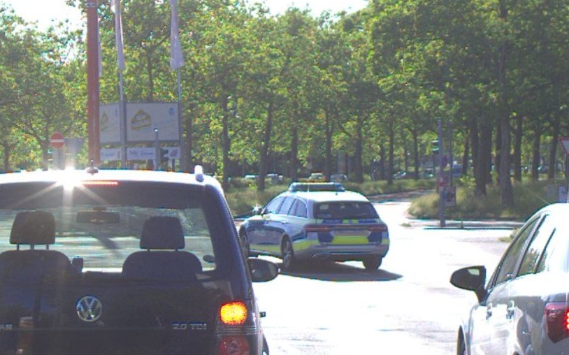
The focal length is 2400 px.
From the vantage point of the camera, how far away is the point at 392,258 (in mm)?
44699

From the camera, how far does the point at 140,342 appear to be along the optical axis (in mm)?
11084

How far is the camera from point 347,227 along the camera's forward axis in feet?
145

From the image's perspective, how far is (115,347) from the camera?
11.1 metres

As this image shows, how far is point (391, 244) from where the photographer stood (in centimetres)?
4416

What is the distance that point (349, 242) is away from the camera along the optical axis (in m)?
44.0

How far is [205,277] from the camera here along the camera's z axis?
1111 centimetres

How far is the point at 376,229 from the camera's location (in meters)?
44.4

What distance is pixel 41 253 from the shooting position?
437 inches
